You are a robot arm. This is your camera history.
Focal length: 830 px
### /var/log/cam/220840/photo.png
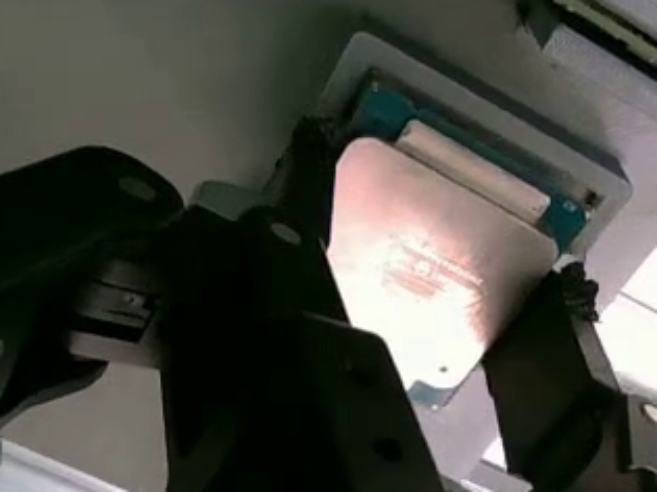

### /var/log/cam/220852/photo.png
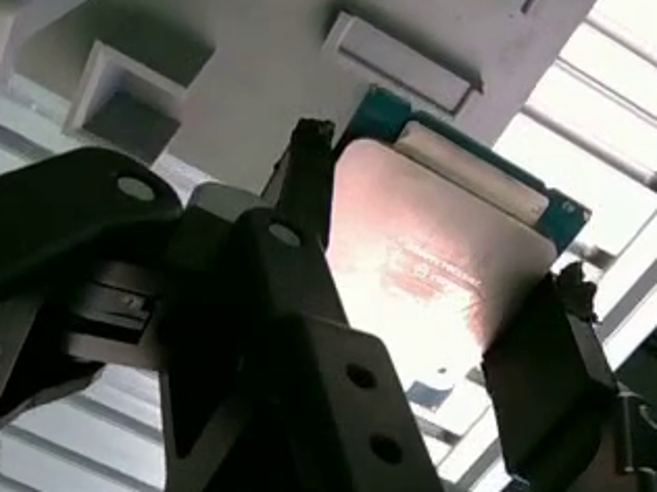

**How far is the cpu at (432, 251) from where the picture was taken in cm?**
Maybe 14.4 cm.

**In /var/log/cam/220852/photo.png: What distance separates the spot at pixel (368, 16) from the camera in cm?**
Estimated at 29.9 cm.

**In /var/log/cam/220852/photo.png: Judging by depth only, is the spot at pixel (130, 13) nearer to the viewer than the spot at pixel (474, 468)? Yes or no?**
Yes

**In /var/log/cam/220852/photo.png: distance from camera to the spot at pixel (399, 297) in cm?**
14.9 cm or so.

